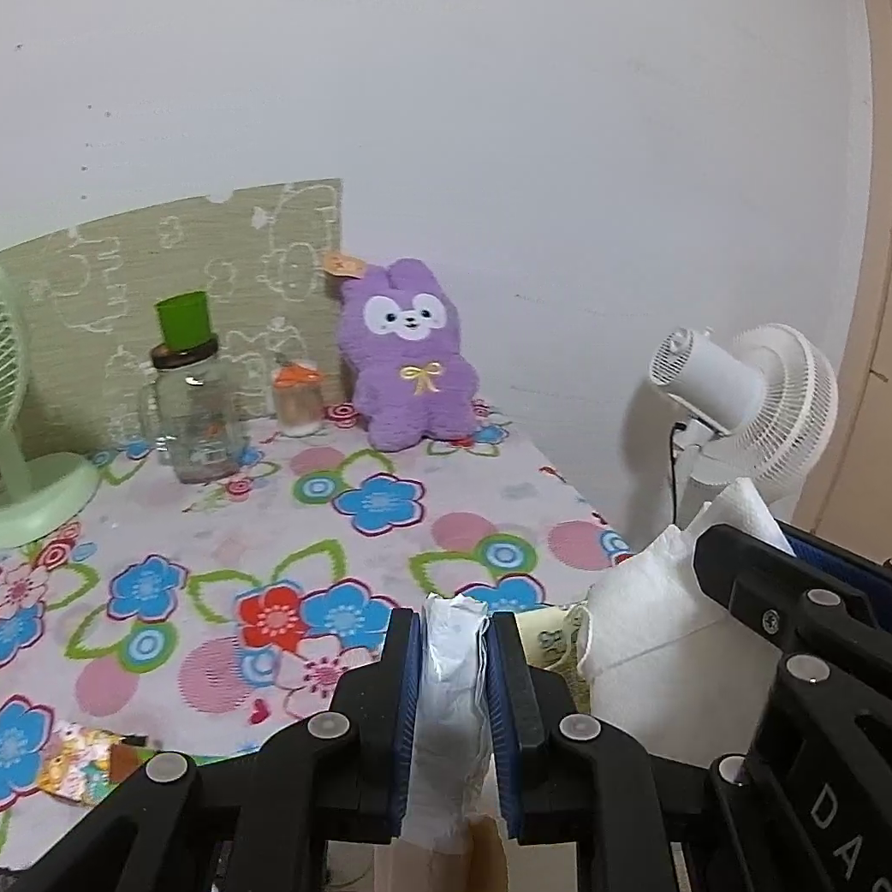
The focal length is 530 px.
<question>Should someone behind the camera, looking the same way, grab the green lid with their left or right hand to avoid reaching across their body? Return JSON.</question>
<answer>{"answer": "left"}</answer>
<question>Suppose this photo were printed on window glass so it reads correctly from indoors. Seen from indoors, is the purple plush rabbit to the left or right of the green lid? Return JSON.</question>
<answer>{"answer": "right"}</answer>
